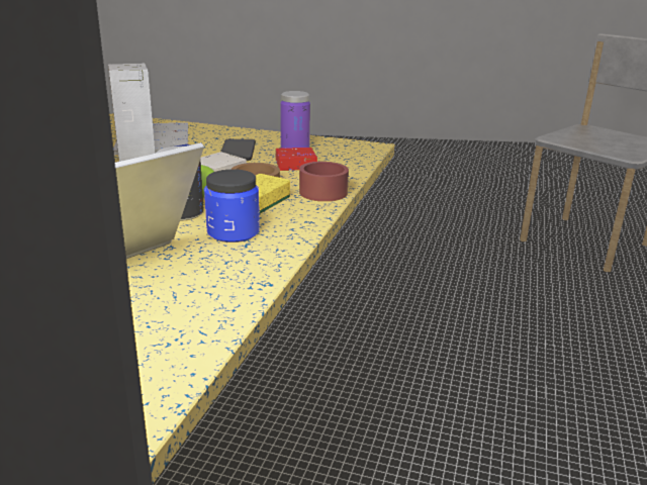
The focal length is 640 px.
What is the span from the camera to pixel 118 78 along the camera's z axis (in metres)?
1.235

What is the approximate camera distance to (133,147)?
1298 millimetres

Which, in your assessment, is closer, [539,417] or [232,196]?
[232,196]

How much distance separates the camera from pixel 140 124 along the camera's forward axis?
128.3cm

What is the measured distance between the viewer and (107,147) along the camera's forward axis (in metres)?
0.426

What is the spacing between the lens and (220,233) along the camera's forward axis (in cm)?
98.3

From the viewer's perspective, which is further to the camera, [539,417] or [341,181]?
[539,417]

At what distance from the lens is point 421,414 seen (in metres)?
1.739

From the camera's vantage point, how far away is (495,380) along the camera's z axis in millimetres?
1888

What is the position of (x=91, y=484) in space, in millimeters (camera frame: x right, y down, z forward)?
(-202, 211, 554)

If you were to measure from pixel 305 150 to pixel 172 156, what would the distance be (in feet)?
1.852

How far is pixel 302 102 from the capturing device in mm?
1368

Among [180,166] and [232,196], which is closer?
[180,166]

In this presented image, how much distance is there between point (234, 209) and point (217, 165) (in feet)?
1.042

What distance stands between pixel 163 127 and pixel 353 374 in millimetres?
894

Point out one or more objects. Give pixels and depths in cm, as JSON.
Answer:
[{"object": "jar", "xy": [232, 205], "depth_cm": 96.2}, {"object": "box", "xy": [294, 158], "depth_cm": 131.2}]

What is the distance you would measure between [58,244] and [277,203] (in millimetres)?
702

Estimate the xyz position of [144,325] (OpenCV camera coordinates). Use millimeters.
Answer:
(-218, 101, 772)
